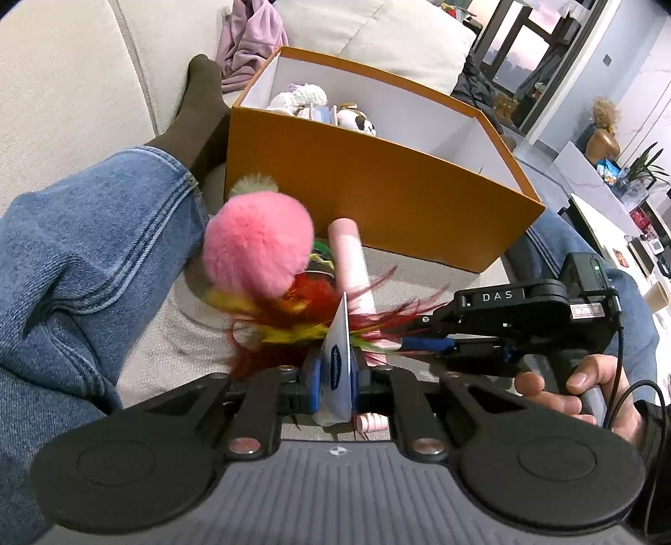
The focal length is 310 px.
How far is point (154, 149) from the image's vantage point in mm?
219

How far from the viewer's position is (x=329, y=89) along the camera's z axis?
365 millimetres

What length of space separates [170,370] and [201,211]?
13.7 cm

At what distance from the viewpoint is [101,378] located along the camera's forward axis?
122 mm

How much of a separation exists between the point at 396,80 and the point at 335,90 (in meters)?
0.084

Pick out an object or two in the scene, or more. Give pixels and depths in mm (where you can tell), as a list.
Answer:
- pale pink handle (350,268): 253 mm
- feather toy (293,318): 214 mm
- pink pom-pom (258,243): 197 mm
- orange box (377,201): 262 mm
- beige sofa cushion (176,335): 207 mm
- blue oval label (337,360)

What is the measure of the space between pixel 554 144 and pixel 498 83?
4.214ft

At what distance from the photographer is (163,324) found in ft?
0.684

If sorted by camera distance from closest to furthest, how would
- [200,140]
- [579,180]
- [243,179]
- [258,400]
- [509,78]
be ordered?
[258,400] < [243,179] < [200,140] < [579,180] < [509,78]

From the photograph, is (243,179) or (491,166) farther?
(491,166)

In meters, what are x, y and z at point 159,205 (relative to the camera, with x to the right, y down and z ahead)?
(-0.121, -0.050, 0.185)

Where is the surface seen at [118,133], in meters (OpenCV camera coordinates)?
(-0.238, -0.160, 0.251)

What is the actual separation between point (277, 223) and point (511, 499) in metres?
0.195

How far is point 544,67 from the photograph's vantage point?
2342 mm

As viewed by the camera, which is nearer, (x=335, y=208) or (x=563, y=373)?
(x=563, y=373)

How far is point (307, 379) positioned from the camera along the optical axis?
10.1 cm

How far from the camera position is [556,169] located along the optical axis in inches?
86.99

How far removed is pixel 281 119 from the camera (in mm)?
201
